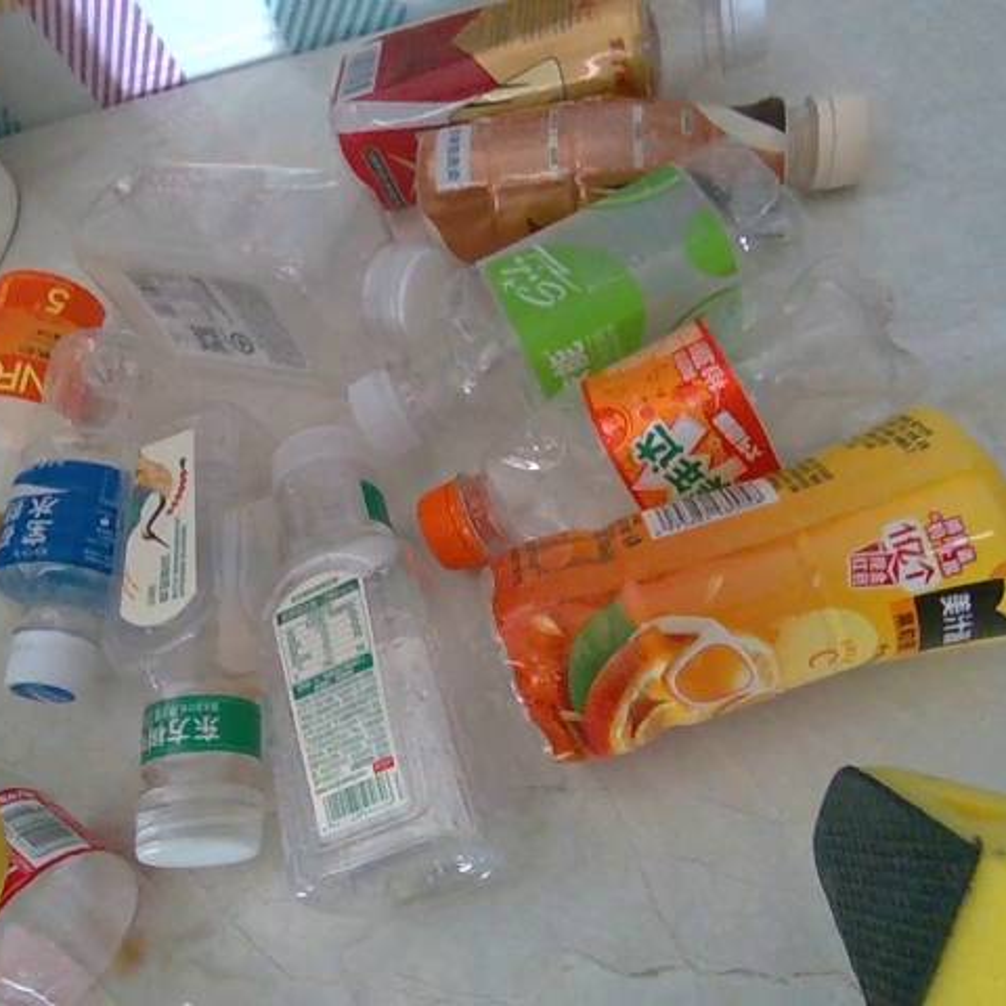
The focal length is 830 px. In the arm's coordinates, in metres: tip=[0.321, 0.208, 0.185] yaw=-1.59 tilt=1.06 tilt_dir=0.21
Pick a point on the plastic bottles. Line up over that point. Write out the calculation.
Plastic bottles: at (365, 713)
Going straight down, the gripper lands at: (647, 934)
Error right in the picture: about -0.059 m
Error up in the picture: about 0.053 m
Picture right, in the arm's axes = (cos(yaw), sin(yaw)) = (cos(-1.59), sin(-1.59)) = (-0.019, -1.000)
Picture up, in the arm's axes = (-sin(yaw), cos(yaw)) = (1.000, -0.019)
Move = error right * picture right + error up * picture up = -0.059 * (-0.019, -1.000) + 0.053 * (1.000, -0.019) = (0.054, 0.058) m
New position = tip + move = (0.321, 0.208) + (0.054, 0.058) = (0.375, 0.266) m
Length of the move = sqrt(0.054^2 + 0.058^2) = 0.079 m
Lined up already (within 0.02 m)? 0.079 >= 0.02, so no
